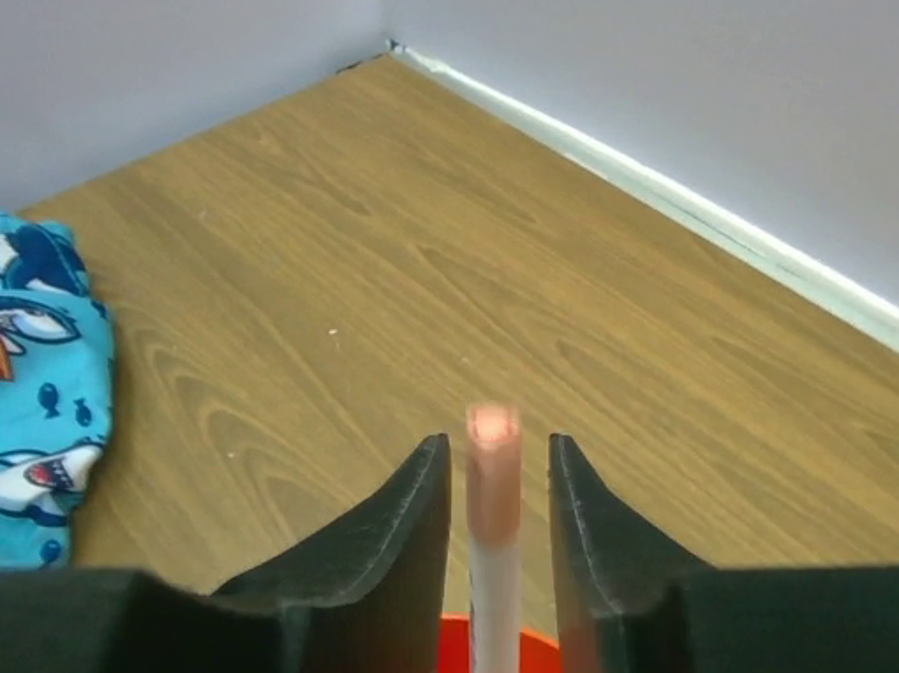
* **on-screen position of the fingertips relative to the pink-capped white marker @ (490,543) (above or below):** above
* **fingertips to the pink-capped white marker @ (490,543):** 2 cm
